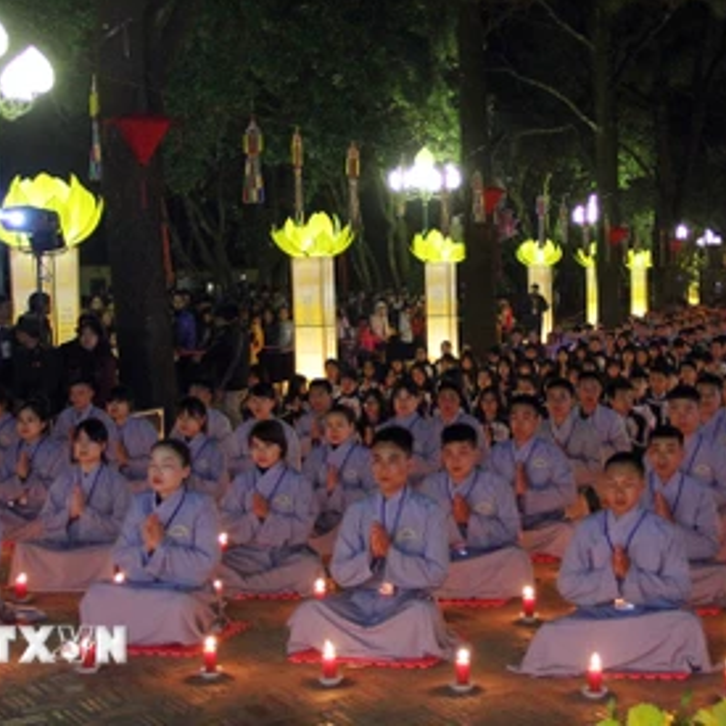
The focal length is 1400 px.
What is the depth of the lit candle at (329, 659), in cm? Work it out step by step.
Opposite edges: (330, 640), (330, 683)
Physical size: about 21.1 cm
Apparent size = 683 - 640 = 43 px
Depth = focal length * physical size / apparent size = 1400 * 21.1 / 43 = 687.0 cm
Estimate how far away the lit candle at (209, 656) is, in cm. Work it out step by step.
Opposite edges: (209, 634), (209, 678)
Physical size: about 22.4 cm
Apparent size = 678 - 634 = 44 px
Depth = focal length * physical size / apparent size = 1400 * 22.4 / 44 = 712.7 cm
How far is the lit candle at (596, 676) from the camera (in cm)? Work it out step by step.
Opposite edges: (594, 652), (596, 695)
Physical size: about 20.1 cm
Apparent size = sqrt((596 - 594)^2 + (695 - 652)^2) = 43 px
Depth = focal length * physical size / apparent size = 1400 * 20.1 / 43 = 654.4 cm
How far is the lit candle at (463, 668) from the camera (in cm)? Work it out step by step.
Opposite edges: (463, 646), (463, 691)
Physical size: about 22.0 cm
Apparent size = 691 - 646 = 45 px
Depth = focal length * physical size / apparent size = 1400 * 22.0 / 45 = 684.4 cm
